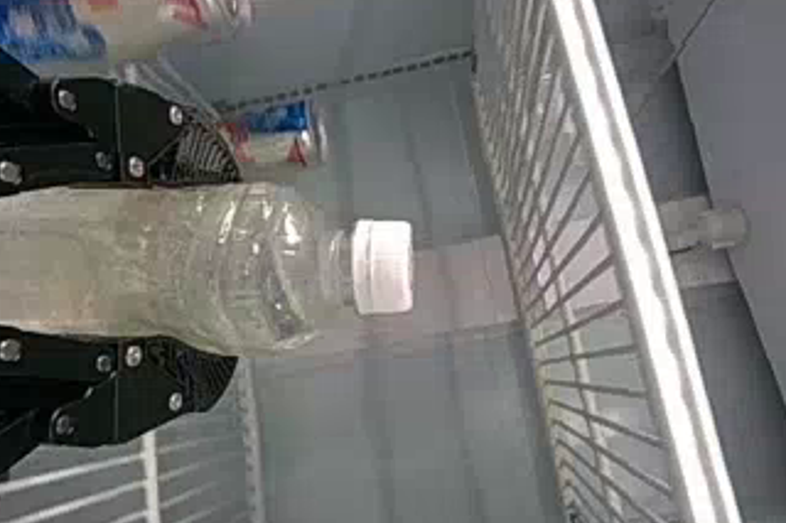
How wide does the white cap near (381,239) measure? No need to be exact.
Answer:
2 centimetres.
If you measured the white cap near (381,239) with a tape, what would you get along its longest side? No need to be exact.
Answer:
3 centimetres.
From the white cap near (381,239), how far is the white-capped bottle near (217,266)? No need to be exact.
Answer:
5 centimetres.
